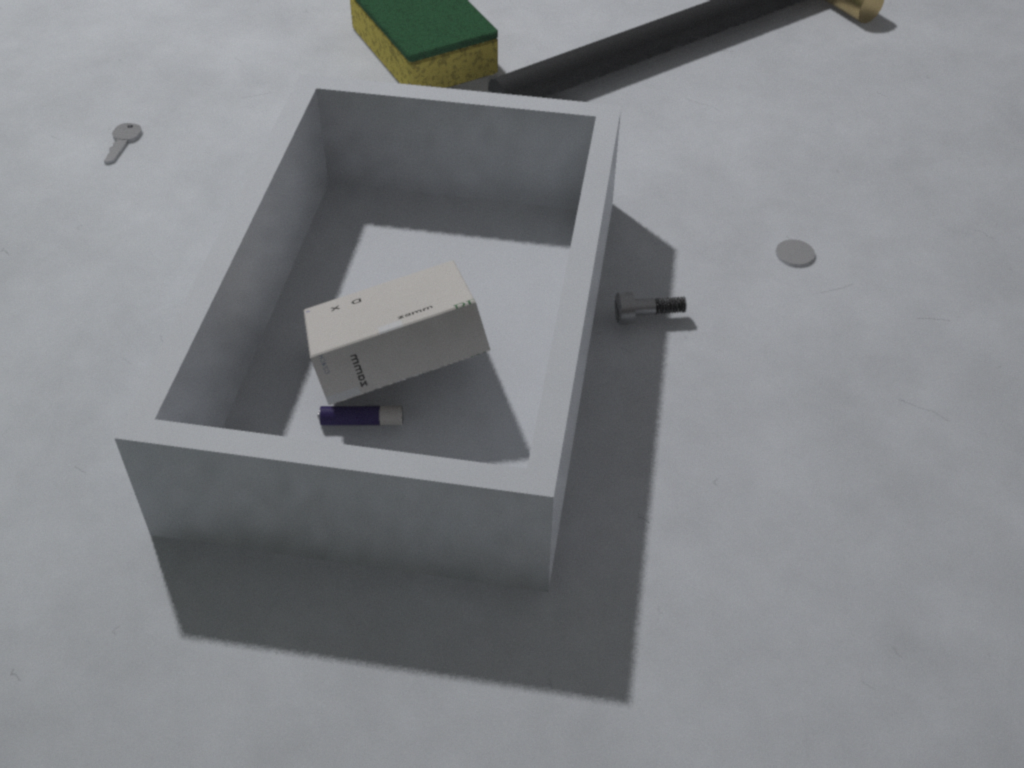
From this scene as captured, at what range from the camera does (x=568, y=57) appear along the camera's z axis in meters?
0.84

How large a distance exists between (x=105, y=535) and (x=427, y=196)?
30.5 cm

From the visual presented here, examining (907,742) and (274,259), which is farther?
(274,259)

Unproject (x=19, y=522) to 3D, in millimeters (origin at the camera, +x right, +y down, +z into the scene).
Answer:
(-247, 69, 592)

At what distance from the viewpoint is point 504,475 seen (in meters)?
0.52

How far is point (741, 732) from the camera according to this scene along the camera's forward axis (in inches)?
20.41

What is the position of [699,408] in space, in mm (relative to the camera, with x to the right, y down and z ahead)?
(103, 13, 647)

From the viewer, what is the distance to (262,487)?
1.776 ft

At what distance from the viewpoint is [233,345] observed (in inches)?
24.90

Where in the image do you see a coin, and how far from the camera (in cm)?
(795, 253), 73.3 cm

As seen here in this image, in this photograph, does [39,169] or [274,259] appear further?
[39,169]

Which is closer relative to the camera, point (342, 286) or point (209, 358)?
point (209, 358)

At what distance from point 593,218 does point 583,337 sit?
7.7 centimetres

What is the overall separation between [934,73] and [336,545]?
590 mm

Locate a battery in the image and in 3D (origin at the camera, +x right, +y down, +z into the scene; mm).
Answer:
(360, 415), at (-80, 17, 626)

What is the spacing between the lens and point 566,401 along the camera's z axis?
549 mm

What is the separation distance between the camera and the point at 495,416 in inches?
25.13

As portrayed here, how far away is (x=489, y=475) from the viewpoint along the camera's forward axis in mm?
519

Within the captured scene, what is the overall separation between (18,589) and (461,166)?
36.2cm
